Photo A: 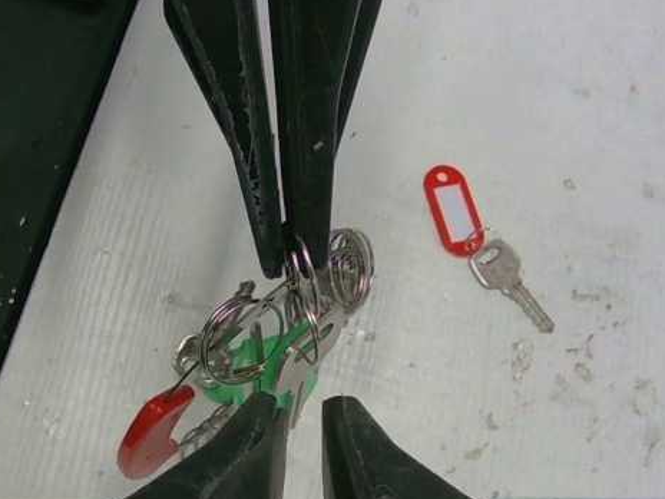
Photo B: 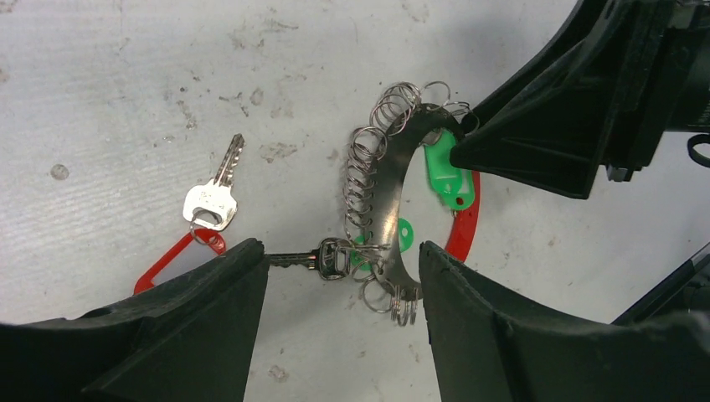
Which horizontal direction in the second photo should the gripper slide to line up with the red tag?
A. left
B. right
A.

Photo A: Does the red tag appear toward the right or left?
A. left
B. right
B.

